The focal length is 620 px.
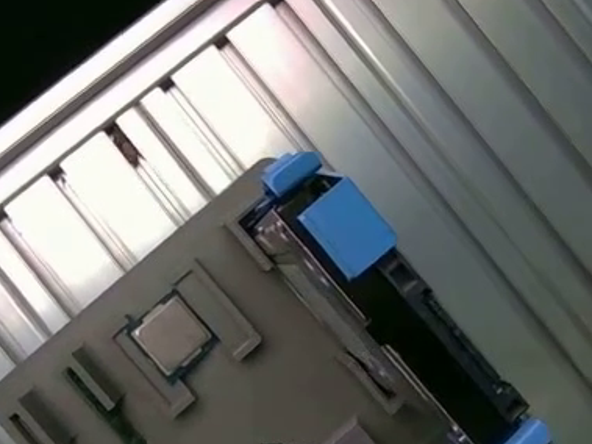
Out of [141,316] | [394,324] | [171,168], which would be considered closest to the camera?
[394,324]

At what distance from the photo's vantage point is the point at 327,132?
14.10 inches

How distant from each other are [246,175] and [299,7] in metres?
0.104

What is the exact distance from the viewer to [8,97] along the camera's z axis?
1122 millimetres

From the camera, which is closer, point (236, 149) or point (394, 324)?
point (394, 324)

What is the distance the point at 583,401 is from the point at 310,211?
0.259 m

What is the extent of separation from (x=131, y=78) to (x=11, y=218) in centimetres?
10.4

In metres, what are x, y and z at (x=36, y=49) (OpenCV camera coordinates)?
(-0.488, -0.326, 1.131)

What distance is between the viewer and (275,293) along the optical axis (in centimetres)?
33.9

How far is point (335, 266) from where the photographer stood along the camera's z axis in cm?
19.3

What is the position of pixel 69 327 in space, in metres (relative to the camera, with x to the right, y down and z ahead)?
(-0.124, 0.058, 0.328)

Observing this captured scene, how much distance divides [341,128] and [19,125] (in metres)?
0.182

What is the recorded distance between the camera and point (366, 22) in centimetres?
36.4

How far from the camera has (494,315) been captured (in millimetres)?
361

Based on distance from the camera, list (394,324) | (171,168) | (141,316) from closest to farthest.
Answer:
1. (394,324)
2. (141,316)
3. (171,168)

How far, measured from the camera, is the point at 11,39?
1126 millimetres

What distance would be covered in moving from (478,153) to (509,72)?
0.052 meters

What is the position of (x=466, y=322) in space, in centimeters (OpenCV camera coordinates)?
(9.7, 5.8, 35.9)

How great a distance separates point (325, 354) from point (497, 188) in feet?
0.453

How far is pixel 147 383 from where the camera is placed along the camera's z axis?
321 millimetres

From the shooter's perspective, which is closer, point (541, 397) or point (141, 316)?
point (141, 316)

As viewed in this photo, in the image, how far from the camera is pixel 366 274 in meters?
0.195
